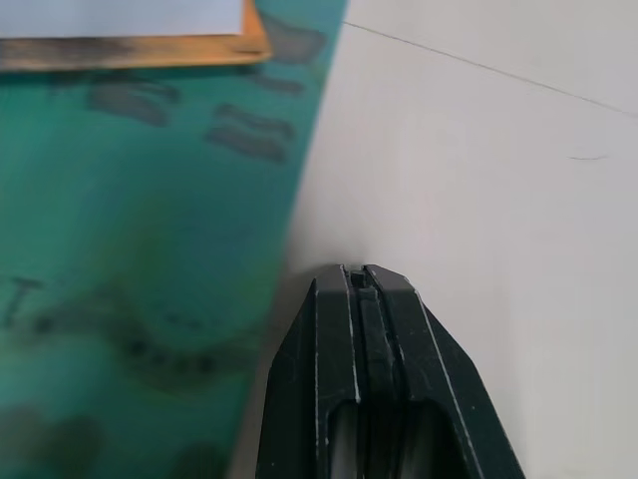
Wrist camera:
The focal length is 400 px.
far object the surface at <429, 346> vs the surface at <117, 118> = The surface at <117, 118>
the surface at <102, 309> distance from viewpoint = 8cm
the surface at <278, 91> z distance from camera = 11cm
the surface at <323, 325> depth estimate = 7cm
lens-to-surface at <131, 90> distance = 10cm
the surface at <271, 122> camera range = 10cm
